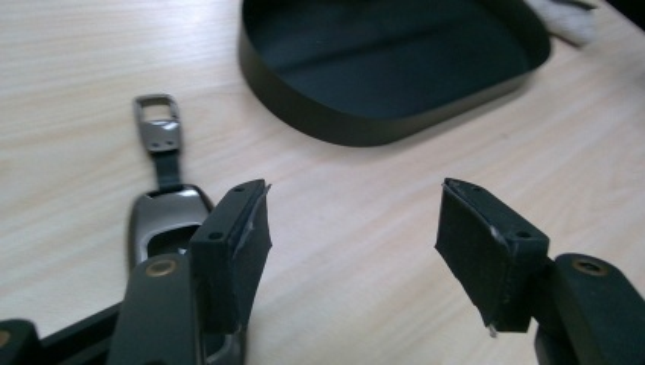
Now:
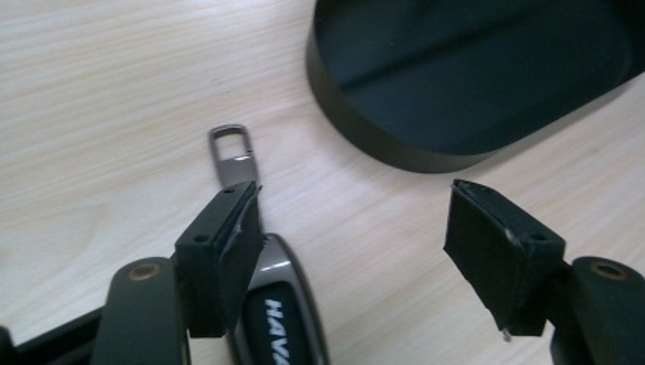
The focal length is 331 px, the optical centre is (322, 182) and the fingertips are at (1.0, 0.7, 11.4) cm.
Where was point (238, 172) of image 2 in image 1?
[162, 138]
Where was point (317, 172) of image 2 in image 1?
[243, 141]
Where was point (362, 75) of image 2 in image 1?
[292, 65]
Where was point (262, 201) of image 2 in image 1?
[187, 164]
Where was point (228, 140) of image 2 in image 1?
[154, 110]
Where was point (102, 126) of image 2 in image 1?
[18, 90]
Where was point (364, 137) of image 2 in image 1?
[296, 113]
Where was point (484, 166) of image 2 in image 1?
[407, 143]
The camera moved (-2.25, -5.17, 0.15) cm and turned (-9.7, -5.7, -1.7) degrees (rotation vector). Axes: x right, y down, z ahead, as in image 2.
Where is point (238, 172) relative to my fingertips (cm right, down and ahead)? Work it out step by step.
Match in image 1: (162, 138)
Lens distortion: small
Without the rotation = (162, 138) rotated by (9.7, 5.7, 1.7) degrees = (198, 78)
Parallax in y = 78 - 172 = -94 px
Pixels from centre = 78 - 182 = -104 px
Depth = (focal length * move down - pixels from centre * move ahead) / parallax = (331 * (-5.17) - (-104) * 0.15) / (-94) = (-1711.27 - (-15.6)) / (-94) = -1695.67 / (-94) = 18.0 cm
Right of the camera = (x - centre x) * depth / focal length = (238 - 322) * 18.0 / 331 = -4.6 cm
Down from the camera = (y - centre y) * depth / focal length = (172 - 182) * 18.0 / 331 = -0.5 cm
Offset = (right, down, depth) - fingertips = (-4.6, -0.5, 18.0) - (1.0, 0.7, 11.4) = (-5.6, -1.2, 6.6) cm
If I closed now, would that point be between the fingertips? no
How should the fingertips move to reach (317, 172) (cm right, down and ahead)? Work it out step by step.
Match in image 1: (243, 141)
Lens distortion: small
Without the rotation = (243, 141) rotated by (9.7, 5.7, 1.7) degrees = (277, 82)
Parallax in y = 82 - 172 = -90 px
Pixels from centre = 82 - 182 = -100 px
Depth = (focal length * move down - pixels from centre * move ahead) / parallax = (331 * (-5.17) - (-100) * 0.15) / (-90) = (-1711.27 - (-15)) / (-90) = -1696.27 / (-90) = 18.8 cm
Right of the camera = (x - centre x) * depth / focal length = (317 - 322) * 18.8 / 331 = -0.3 cm
Down from the camera = (y - centre y) * depth / focal length = (172 - 182) * 18.8 / 331 = -0.6 cm
Offset = (right, down, depth) - fingertips = (-0.3, -0.6, 18.8) - (1.0, 0.7, 11.4) = (-1.3, -1.3, 7.4) cm
If I closed now, would that point be between the fingertips? no
